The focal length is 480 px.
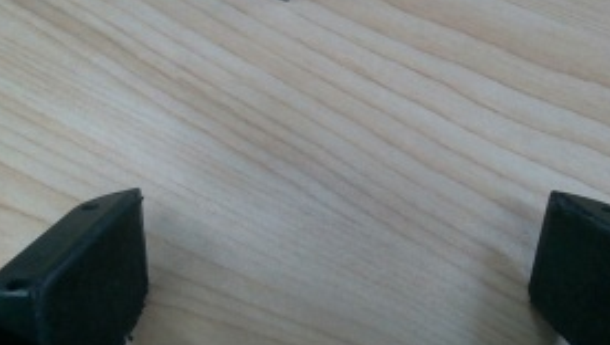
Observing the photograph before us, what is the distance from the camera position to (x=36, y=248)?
6.6 cm

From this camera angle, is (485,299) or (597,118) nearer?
(485,299)

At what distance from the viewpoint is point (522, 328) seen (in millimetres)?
97

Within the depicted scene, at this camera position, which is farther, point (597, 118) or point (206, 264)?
point (597, 118)

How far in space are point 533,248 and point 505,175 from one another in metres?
0.019

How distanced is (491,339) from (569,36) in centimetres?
9.1

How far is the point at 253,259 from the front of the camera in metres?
0.103

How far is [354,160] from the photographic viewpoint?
116mm

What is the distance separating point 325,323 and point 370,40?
7.9cm

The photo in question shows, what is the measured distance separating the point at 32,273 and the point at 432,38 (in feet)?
0.379

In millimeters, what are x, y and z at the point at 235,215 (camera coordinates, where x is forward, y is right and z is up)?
(108, -16, -10)

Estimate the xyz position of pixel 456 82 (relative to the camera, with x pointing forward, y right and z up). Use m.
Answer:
(0.129, 0.040, 0.023)

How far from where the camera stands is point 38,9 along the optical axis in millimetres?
141

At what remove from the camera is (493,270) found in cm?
10.3

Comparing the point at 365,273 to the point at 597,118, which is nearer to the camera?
the point at 365,273

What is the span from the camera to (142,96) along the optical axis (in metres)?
0.125

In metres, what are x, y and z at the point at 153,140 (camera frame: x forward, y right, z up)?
(0.118, -0.037, 0.008)

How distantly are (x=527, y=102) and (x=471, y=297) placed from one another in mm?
56

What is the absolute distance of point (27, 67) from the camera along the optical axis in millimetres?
130

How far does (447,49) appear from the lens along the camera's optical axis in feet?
0.443

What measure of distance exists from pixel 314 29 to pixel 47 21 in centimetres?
7.7
